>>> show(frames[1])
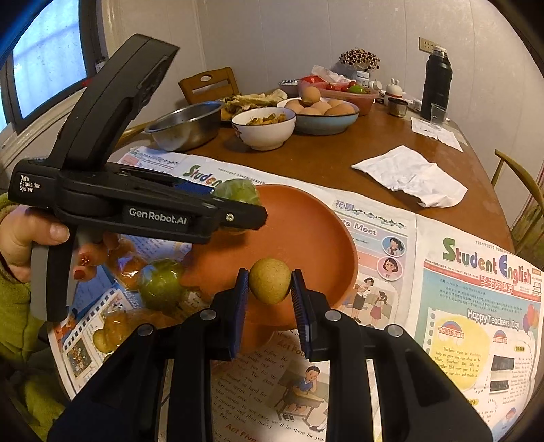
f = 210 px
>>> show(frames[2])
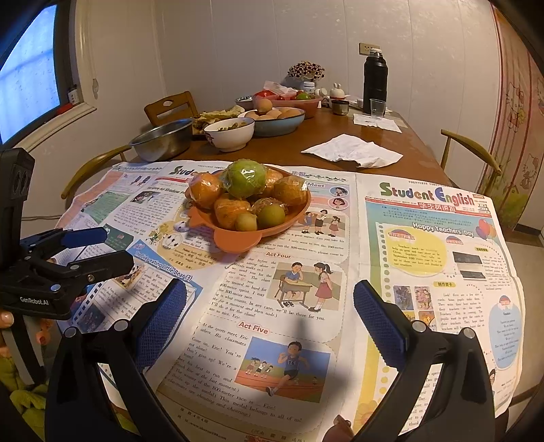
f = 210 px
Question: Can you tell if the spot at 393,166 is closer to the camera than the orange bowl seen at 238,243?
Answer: no

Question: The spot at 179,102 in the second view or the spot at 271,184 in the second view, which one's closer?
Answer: the spot at 271,184 in the second view

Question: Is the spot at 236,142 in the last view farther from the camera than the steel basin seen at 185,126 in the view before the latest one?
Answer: yes

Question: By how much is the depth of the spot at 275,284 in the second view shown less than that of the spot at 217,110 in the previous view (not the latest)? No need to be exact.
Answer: 19 cm

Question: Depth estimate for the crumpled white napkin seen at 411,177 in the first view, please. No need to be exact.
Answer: 26 cm

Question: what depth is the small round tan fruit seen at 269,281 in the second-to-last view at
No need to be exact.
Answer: 11 cm

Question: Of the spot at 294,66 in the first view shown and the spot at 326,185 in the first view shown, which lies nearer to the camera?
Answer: the spot at 326,185 in the first view shown

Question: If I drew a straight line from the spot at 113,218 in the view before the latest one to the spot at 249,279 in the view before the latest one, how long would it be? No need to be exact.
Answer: 8 cm

